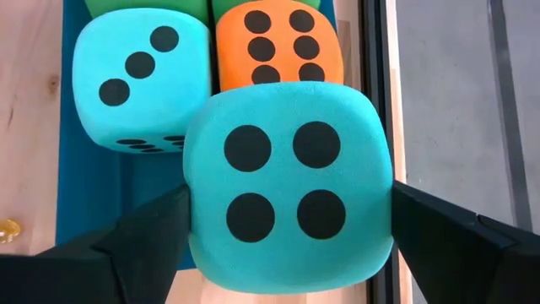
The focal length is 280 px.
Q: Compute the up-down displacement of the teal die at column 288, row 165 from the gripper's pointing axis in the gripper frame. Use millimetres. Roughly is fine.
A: The vertical component of the teal die at column 288, row 165's offset from the gripper axis, in the wrist image, is 16 millimeters up.
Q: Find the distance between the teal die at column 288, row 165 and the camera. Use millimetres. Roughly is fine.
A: The camera is separated from the teal die at column 288, row 165 by 99 millimeters.
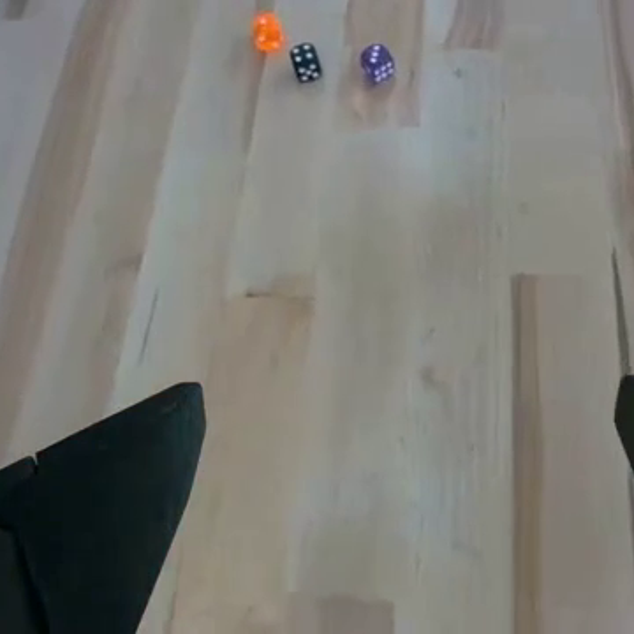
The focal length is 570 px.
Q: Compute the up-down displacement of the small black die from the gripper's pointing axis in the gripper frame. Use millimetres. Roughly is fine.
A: The vertical component of the small black die's offset from the gripper axis, in the wrist image, is 77 millimeters up.
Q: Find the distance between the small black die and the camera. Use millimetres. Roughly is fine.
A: The camera is separated from the small black die by 297 millimeters.
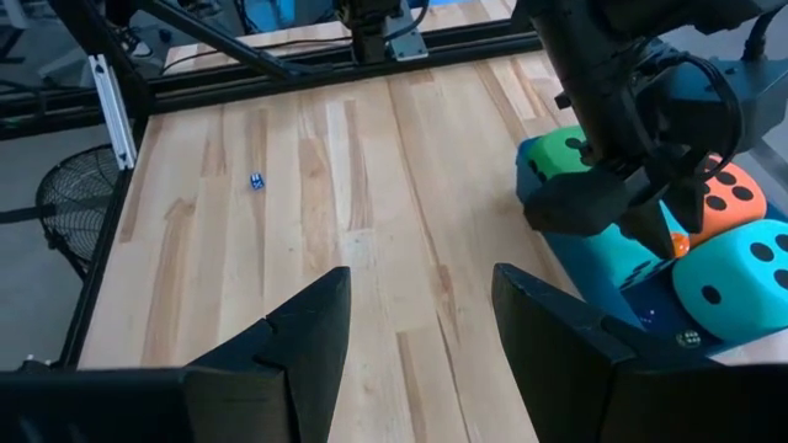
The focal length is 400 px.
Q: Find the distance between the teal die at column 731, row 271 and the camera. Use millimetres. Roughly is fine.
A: The camera is separated from the teal die at column 731, row 271 by 322 millimeters.
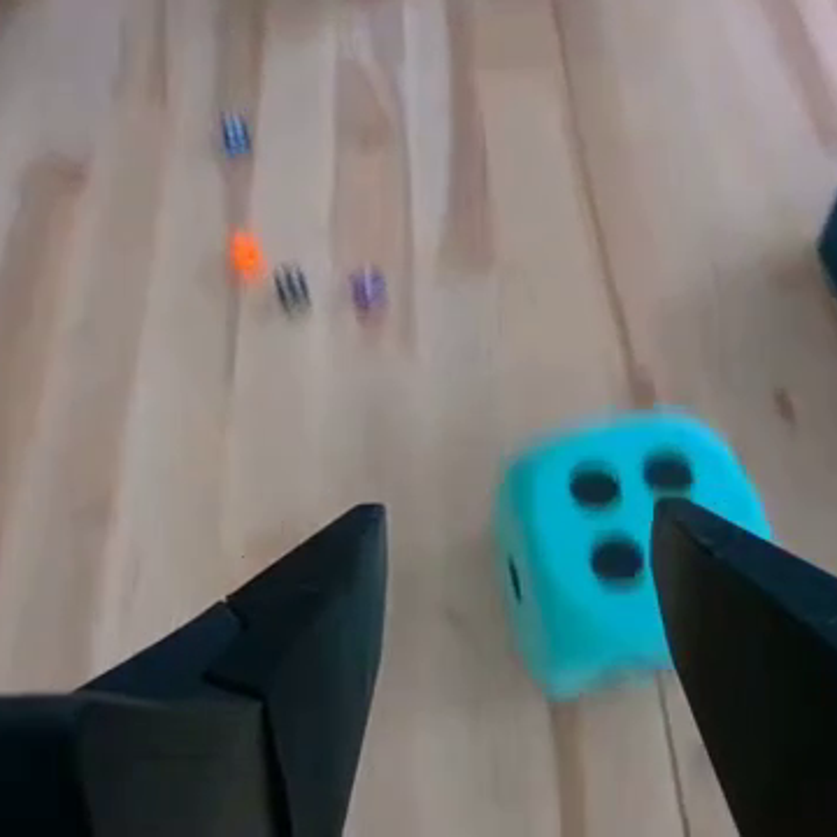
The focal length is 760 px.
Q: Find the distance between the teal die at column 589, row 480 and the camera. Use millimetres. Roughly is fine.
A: The camera is separated from the teal die at column 589, row 480 by 250 millimeters.
